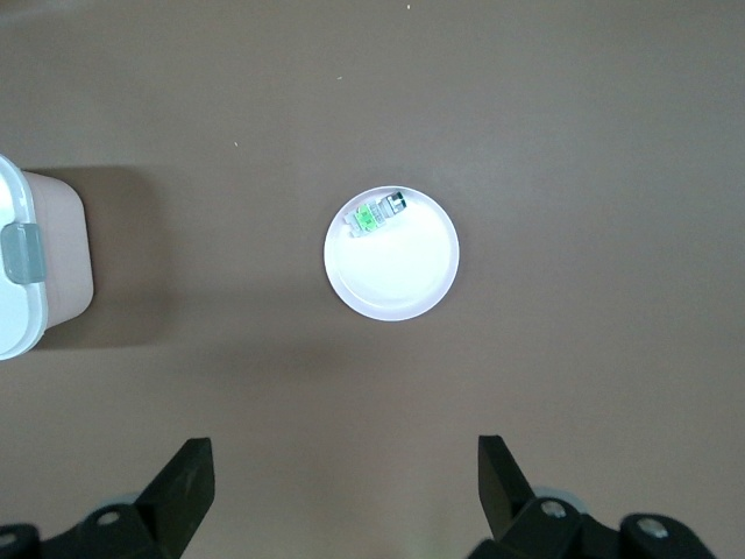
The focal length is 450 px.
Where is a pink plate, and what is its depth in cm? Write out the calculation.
Pixel: (392, 259)
Edge pixels: (324, 253), (459, 253)
Size in pixels = 459 - 324 = 135 px
Real size ≈ 18.6 cm
Depth = focal length × real size / size in pixels = 450 × 18.6 / 135 = 62.0 cm
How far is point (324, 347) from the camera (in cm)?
65.2
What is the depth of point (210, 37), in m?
0.60
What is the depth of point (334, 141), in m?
0.62
